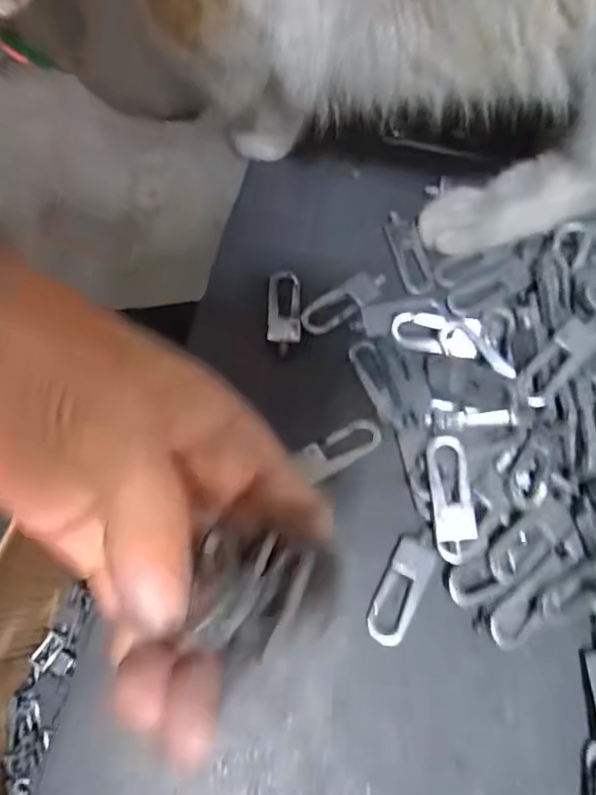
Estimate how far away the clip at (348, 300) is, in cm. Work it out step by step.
Edge pixels: (302, 327), (385, 279)
Physical size ≈ 4.4 cm
Size in pixels = sqrt((385 - 302)^2 + (327 - 279)^2) = 96 px
Focal length ≈ 550 px
Distance from the camera = focal length * physical size / size in pixels = 550 * 4.4 / 96 = 25.2 cm
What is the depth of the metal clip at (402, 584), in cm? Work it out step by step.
Edge pixels: (427, 535), (377, 643)
Physical size ≈ 4.5 cm
Size in pixels = sqrt((427 - 377)^2 + (643 - 535)^2) = 119 px
Distance from the camera = focal length * physical size / size in pixels = 550 * 4.5 / 119 = 20.8 cm
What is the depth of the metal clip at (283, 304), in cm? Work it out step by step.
Edge pixels: (283, 270), (283, 347)
Physical size ≈ 3.5 cm
Size in pixels = 347 - 270 = 77 px
Distance from the camera = focal length * physical size / size in pixels = 550 * 3.5 / 77 = 25.0 cm
